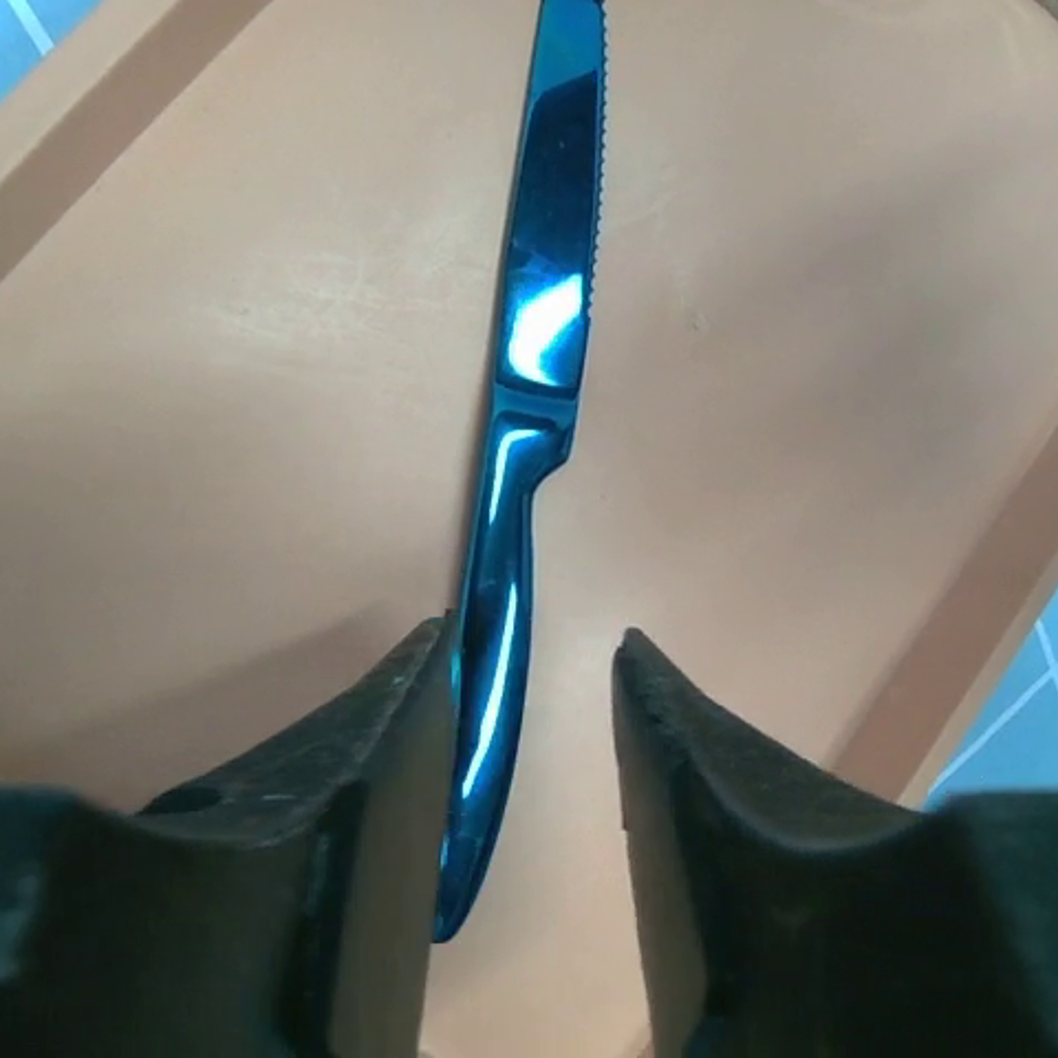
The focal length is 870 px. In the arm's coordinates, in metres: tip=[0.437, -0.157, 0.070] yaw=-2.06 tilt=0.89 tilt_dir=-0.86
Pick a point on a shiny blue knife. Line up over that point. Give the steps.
Shiny blue knife: at (549, 252)
Where the gripper would land: (482, 622)
Gap right in the image ≈ 0.016 m
Gap up in the image ≈ 0.075 m
Image right, in the arm's axes = (cos(yaw), sin(yaw)) = (cos(-2.06), sin(-2.06)) = (-0.470, -0.883)
Image up, in the arm's axes = (-sin(yaw), cos(yaw)) = (0.883, -0.470)
Move = gap right · image right + gap up · image up = 0.016 · (-0.470, -0.883) + 0.075 · (0.883, -0.470) = (0.059, -0.049) m
Target = tip + move = (0.437, -0.157) + (0.059, -0.049) = (0.496, -0.206) m
Distance to move = √(0.059² + (-0.049)²) = 0.077 m
Lined up before moving (within 0.02 m)? 0.077 ≥ 0.02, so no
